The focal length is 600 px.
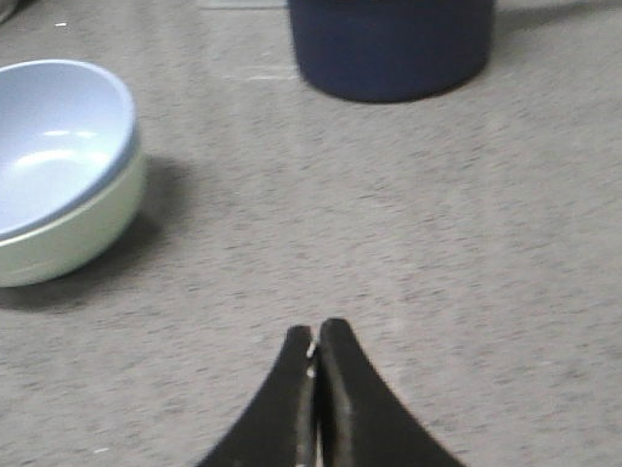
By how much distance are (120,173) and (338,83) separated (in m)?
0.192

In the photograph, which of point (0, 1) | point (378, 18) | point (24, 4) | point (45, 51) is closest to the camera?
point (378, 18)

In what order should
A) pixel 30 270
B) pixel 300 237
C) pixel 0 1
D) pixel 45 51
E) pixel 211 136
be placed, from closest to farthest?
pixel 30 270
pixel 300 237
pixel 211 136
pixel 45 51
pixel 0 1

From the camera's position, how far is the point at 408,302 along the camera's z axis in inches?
11.87

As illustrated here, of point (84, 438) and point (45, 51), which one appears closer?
point (84, 438)

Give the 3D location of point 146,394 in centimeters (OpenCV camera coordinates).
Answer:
(-7.6, 7.4, 28.2)

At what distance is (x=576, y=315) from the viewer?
0.933ft

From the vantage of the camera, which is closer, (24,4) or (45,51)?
(45,51)

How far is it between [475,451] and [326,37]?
289 mm

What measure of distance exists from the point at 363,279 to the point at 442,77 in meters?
0.190

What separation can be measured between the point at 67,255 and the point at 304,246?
12.5 cm

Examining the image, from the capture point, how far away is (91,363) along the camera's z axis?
0.979 feet

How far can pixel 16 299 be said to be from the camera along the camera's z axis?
1.104ft

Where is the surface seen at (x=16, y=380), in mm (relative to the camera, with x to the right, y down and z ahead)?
(-143, 71, 297)

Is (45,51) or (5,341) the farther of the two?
(45,51)

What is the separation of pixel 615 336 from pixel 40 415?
0.864ft

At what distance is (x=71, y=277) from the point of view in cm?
34.3

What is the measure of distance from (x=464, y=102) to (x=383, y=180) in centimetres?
10.4

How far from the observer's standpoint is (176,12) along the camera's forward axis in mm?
611

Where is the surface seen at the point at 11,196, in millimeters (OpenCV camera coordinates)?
(-181, -23, 364)

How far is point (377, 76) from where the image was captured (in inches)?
16.60

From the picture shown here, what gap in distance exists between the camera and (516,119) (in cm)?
40.5

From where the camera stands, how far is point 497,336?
281 millimetres
